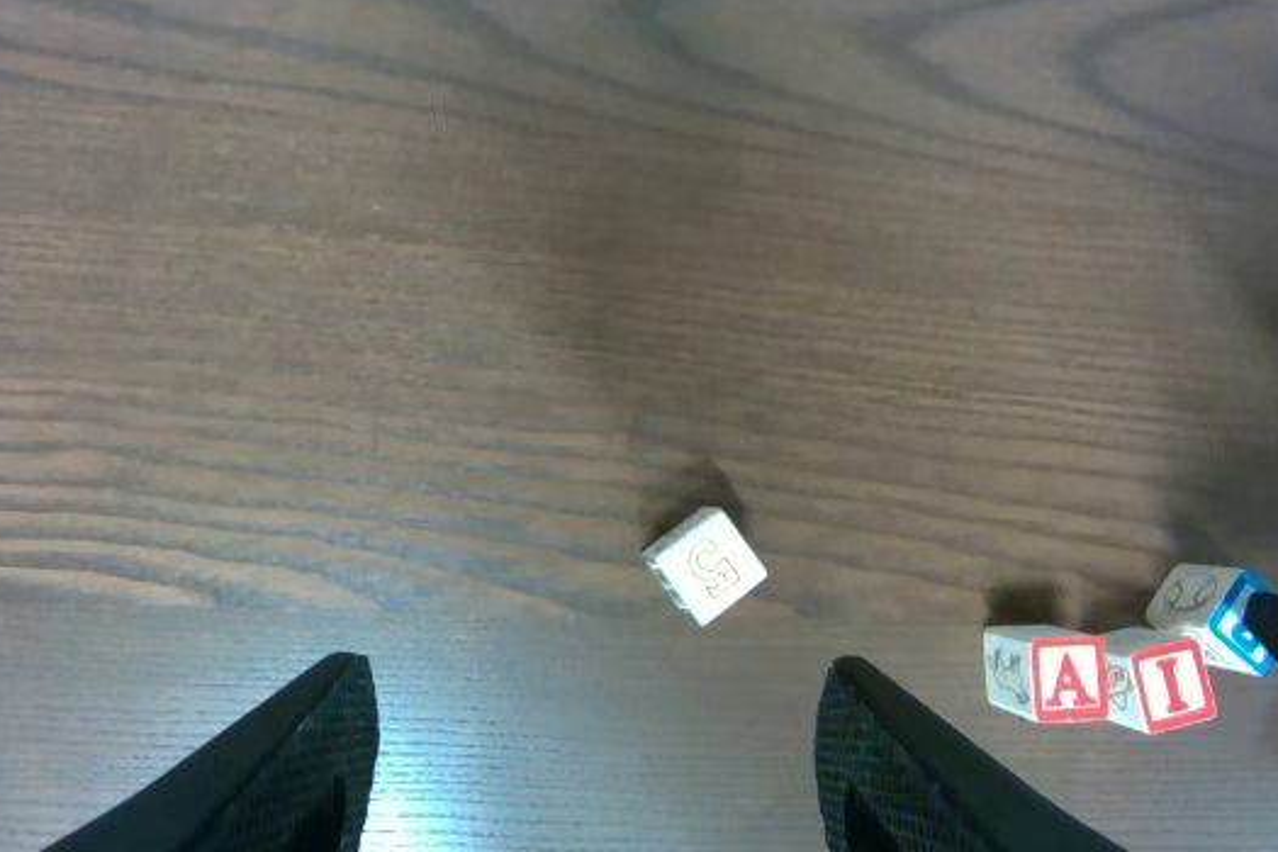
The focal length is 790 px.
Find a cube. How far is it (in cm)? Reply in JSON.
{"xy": [1047, 668], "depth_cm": 28.8}
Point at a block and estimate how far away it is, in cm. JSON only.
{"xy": [699, 558], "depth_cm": 27.9}
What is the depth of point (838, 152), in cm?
33.7
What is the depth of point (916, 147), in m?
0.341
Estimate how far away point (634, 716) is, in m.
0.300
